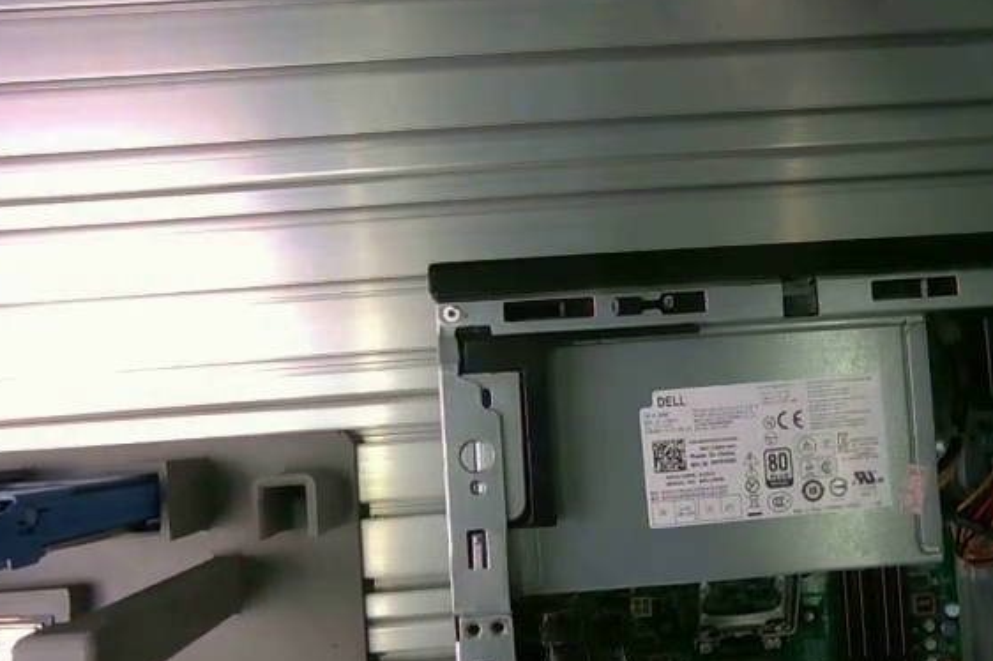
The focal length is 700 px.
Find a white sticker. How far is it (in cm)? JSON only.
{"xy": [760, 449], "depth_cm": 21.7}
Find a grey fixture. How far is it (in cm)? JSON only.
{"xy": [202, 582], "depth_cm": 31.9}
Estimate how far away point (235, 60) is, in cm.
37.2
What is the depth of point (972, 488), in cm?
33.9
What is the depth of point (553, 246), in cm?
37.4
